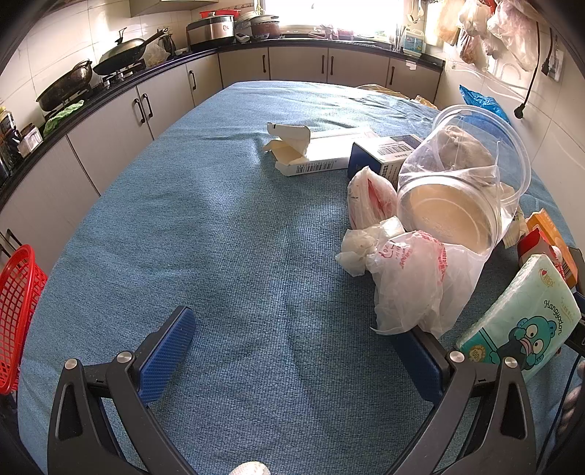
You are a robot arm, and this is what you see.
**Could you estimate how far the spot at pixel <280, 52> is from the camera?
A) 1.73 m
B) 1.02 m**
B

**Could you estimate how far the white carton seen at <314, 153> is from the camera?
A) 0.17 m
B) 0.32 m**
A

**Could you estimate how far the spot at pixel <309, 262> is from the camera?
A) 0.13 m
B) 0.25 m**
A

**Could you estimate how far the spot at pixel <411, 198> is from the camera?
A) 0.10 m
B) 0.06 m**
A

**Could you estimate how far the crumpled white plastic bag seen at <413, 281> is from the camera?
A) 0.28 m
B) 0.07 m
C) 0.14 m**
B

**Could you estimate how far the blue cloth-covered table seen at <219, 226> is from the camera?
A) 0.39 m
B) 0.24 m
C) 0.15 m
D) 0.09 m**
C

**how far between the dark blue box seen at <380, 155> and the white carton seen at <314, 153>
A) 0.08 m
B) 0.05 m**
B

